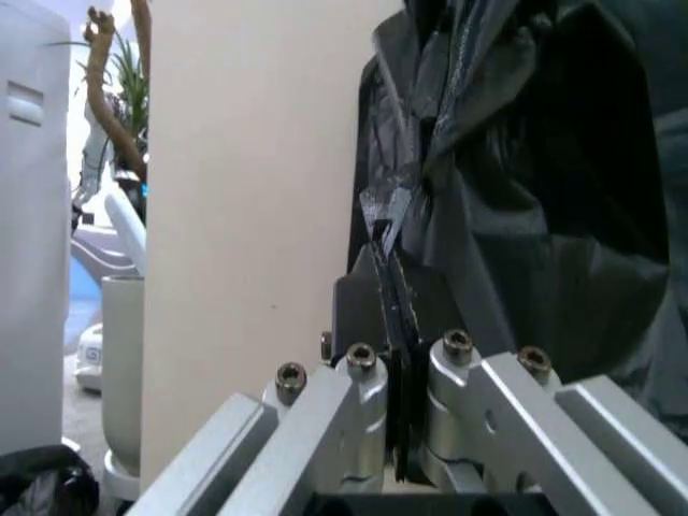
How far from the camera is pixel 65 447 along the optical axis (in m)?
0.909

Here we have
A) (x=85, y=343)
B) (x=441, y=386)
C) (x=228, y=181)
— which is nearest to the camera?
(x=441, y=386)

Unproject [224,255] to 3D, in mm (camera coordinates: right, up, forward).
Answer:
(-165, 5, 501)

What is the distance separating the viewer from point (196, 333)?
52.4 centimetres

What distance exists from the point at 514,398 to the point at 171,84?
620mm

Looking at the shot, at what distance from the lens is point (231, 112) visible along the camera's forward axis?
1.643 ft

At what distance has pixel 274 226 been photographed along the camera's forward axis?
459 millimetres

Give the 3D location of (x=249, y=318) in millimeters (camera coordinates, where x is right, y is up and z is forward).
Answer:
(-121, -59, 475)

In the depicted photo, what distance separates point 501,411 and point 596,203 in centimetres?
22.4

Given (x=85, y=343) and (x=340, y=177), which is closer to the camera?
(x=340, y=177)

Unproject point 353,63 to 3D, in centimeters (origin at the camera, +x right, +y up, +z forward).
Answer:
(1.6, 17.2, 41.0)

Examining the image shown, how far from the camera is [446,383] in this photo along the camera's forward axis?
0.087 m

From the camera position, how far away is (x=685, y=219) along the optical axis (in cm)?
22.1

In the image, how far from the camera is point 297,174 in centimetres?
44.4

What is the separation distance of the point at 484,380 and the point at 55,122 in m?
1.262

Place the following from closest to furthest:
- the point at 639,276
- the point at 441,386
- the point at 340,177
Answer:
the point at 441,386 → the point at 639,276 → the point at 340,177

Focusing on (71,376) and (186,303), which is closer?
(186,303)

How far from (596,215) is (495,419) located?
0.722 ft

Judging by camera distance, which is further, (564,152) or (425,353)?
(564,152)

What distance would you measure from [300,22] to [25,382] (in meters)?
1.013

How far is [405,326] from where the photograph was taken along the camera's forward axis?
0.106 metres

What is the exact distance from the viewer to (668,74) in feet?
0.763

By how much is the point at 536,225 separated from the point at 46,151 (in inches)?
47.50
